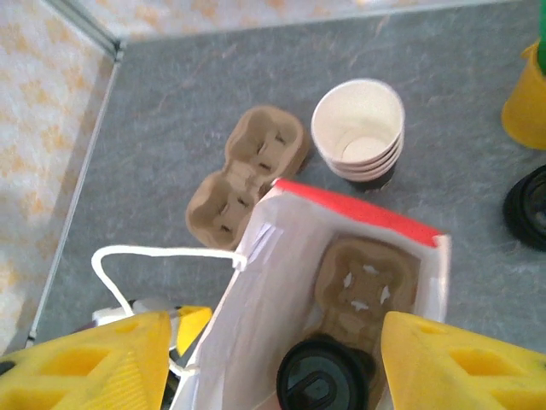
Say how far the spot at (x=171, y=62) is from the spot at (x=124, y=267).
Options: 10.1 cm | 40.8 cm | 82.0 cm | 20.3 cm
40.8 cm
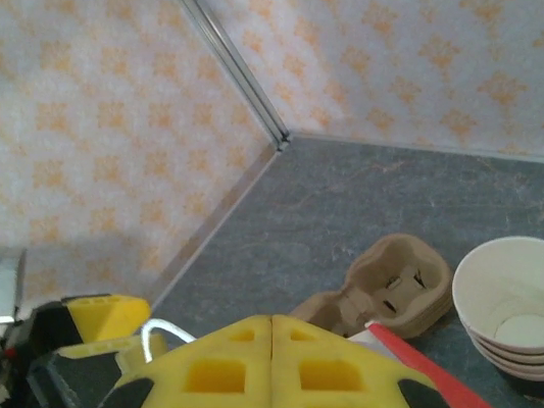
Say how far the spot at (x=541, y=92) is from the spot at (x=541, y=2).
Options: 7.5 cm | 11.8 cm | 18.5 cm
11.8 cm
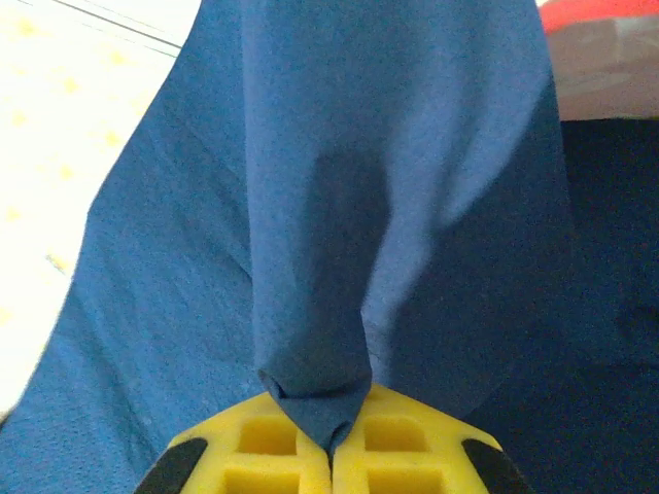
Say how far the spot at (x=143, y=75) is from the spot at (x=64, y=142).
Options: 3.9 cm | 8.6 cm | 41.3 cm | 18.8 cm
18.8 cm
